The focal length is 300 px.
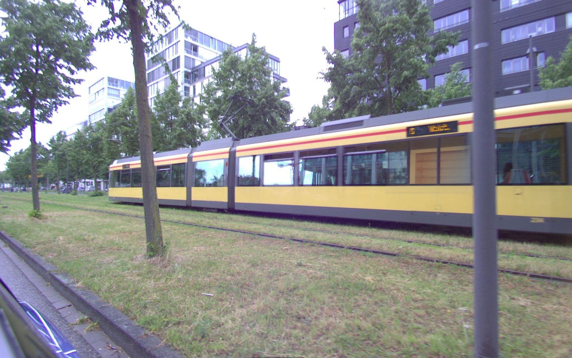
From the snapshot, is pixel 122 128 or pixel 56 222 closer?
pixel 56 222

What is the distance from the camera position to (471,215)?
7002 mm

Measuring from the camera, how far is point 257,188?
38.9 feet

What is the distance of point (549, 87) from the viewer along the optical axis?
6495 millimetres

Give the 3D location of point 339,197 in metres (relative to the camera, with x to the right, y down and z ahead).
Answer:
(1.82, 0.61, 9.40)

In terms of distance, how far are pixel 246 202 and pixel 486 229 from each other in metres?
8.25

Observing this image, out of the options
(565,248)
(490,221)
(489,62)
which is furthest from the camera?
(490,221)

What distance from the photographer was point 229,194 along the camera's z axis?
42.7ft

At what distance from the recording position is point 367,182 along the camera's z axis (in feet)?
28.8

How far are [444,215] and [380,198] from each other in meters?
1.67

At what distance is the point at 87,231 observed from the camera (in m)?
8.71

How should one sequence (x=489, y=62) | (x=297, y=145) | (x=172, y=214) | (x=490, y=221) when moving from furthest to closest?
(x=172, y=214) → (x=297, y=145) → (x=490, y=221) → (x=489, y=62)

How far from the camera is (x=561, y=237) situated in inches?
252

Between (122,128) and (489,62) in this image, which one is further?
(122,128)

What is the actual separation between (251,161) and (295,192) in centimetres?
269

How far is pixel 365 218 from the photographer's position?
28.9 ft

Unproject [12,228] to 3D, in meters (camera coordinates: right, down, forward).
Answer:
(-8.49, 1.53, 9.39)

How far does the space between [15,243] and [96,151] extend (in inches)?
1474

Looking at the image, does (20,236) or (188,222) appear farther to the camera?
(188,222)

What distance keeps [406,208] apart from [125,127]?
3218 cm

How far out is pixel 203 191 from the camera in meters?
14.4

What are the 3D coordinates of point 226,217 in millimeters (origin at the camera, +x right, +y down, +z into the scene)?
(-2229, 1573, 12101)

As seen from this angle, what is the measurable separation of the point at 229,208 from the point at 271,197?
2.61 m
